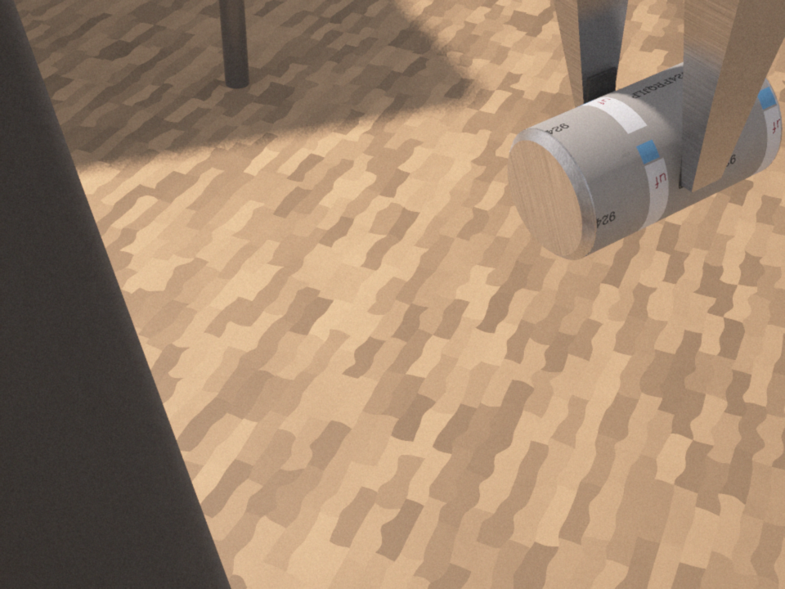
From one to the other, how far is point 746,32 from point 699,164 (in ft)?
0.237

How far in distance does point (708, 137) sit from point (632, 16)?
101.1 centimetres

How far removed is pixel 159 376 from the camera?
0.858m

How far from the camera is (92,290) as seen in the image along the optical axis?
0.627 ft

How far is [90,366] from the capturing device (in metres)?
0.194

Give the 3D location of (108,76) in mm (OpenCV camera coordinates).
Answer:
(-329, -252, 1250)

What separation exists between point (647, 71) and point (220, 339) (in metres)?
0.672

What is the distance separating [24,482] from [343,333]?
0.711m

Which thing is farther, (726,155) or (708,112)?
(726,155)

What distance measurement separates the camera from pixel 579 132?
487mm

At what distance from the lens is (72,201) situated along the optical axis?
0.182 m

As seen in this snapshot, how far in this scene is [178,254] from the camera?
3.231ft

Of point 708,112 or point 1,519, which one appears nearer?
point 1,519

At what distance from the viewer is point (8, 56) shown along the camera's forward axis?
6.20 inches

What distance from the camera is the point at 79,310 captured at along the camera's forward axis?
187 millimetres

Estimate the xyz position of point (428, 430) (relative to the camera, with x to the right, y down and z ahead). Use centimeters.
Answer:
(2.8, 10.3, 81.9)

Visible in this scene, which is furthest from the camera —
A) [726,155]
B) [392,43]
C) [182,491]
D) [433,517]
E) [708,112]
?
[392,43]
